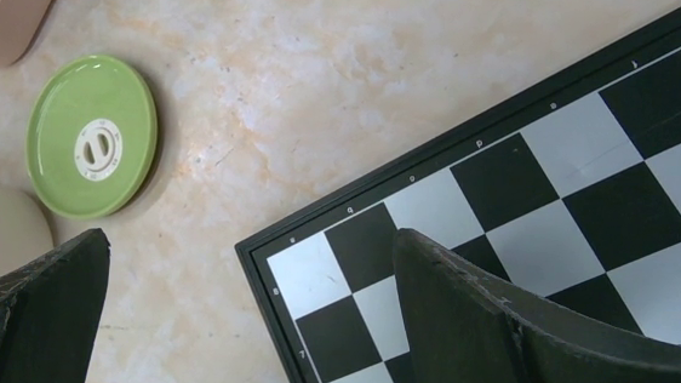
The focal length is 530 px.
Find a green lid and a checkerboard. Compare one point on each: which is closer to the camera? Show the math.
Green lid: pixel (91, 141), depth ≈ 36.6 cm
Checkerboard: pixel (605, 199), depth ≈ 22.5 cm
Depths: 22.5 < 36.6
Closer to the camera: checkerboard
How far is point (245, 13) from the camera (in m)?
0.336
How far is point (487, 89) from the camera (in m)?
0.270
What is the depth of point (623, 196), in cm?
22.3
